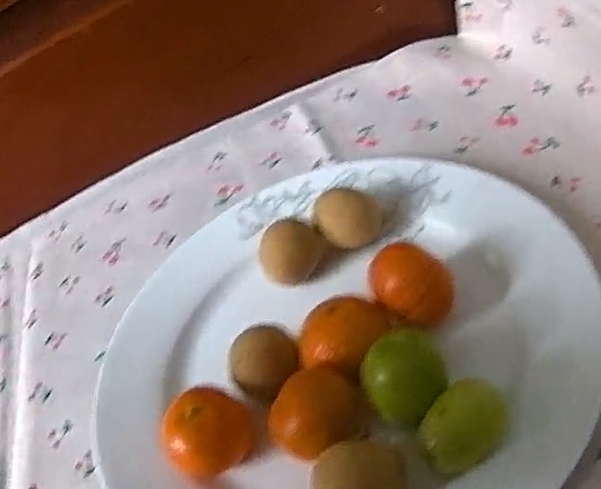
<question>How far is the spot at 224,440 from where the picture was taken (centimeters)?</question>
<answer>21.6 centimeters.</answer>
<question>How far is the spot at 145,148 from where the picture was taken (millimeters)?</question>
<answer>401 millimeters.</answer>
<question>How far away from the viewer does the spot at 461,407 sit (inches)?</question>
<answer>7.5 inches.</answer>
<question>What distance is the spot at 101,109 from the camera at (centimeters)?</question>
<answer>37.7 centimeters.</answer>
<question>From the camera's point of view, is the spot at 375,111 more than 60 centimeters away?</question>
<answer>No.</answer>
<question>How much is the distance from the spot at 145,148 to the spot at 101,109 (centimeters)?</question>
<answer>3.9 centimeters.</answer>
